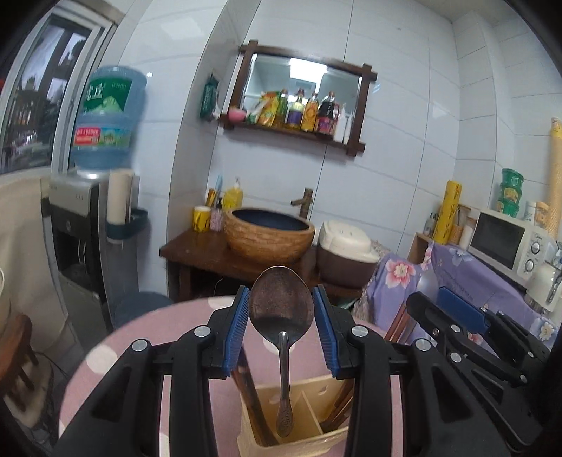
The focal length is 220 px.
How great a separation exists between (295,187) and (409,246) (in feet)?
2.64

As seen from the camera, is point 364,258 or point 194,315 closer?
point 194,315

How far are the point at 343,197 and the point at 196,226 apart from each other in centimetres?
77.9

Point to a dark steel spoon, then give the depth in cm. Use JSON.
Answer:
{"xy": [281, 306], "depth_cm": 12.3}

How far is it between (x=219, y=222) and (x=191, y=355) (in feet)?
3.31

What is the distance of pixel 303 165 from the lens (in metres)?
1.08

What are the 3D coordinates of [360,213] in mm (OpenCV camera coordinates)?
(440, -128, 1151)

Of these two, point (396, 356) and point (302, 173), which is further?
point (302, 173)

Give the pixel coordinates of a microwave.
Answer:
[506, 242]

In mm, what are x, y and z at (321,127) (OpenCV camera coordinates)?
(190, -510, 916)

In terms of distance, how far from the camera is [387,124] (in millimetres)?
997

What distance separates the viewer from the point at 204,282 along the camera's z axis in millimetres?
893

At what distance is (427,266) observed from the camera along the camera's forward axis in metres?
0.93

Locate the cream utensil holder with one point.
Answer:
[299, 422]

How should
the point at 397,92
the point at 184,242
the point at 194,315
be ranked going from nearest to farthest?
the point at 194,315 → the point at 184,242 → the point at 397,92

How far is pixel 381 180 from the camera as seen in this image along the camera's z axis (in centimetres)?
109.4

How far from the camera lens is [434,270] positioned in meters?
0.91

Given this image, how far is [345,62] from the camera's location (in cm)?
86.3

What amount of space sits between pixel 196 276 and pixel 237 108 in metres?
0.82

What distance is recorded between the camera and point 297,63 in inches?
35.96
